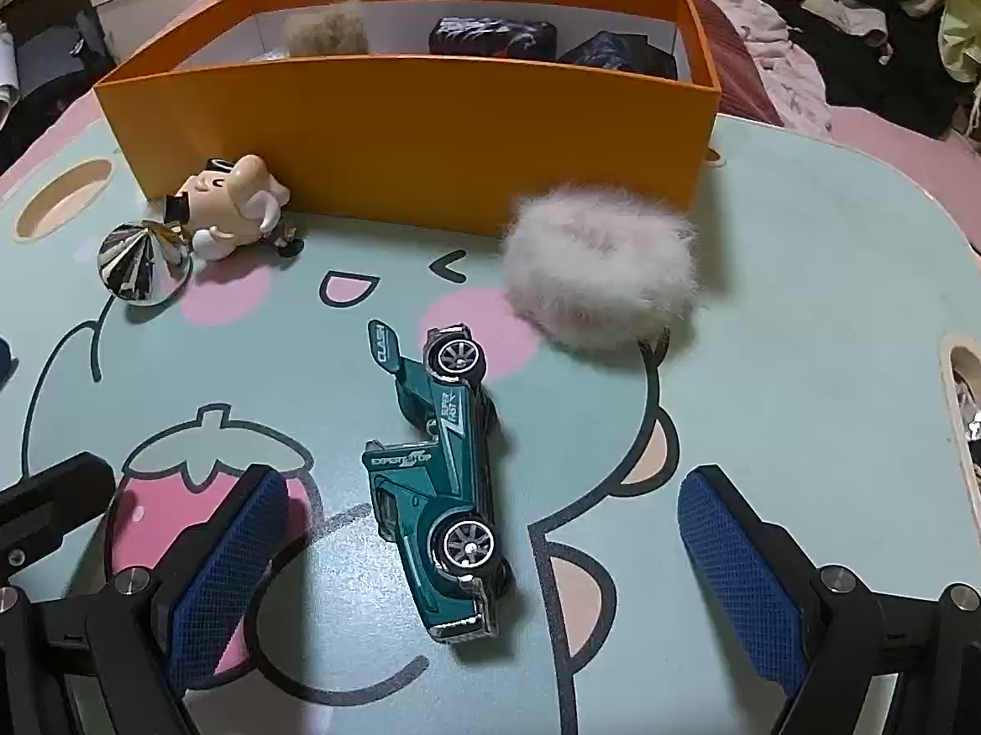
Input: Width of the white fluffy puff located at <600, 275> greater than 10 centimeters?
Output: No.
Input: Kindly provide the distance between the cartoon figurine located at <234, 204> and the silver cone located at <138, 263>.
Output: 4.0 centimeters.
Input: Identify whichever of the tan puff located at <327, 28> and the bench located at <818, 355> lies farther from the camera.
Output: The tan puff.
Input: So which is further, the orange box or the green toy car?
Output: The orange box.
